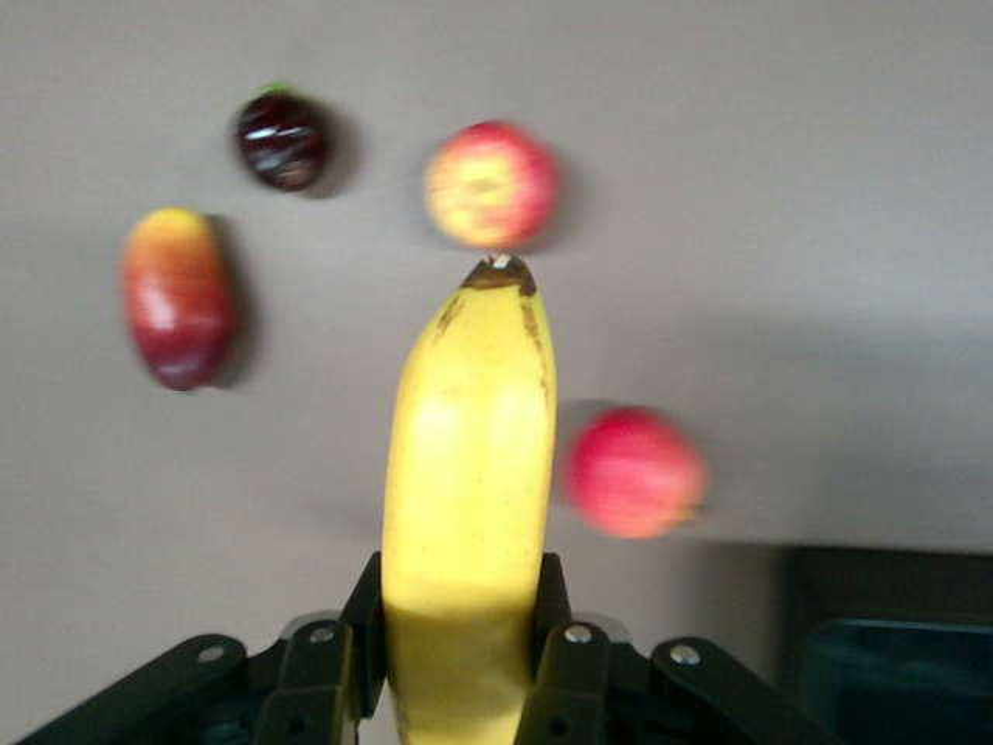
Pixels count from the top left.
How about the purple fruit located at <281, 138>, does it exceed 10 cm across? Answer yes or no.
No
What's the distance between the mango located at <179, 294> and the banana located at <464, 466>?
Roughly 334 mm
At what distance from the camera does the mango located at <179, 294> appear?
Roughly 381 mm
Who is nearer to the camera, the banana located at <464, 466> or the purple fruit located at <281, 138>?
The banana
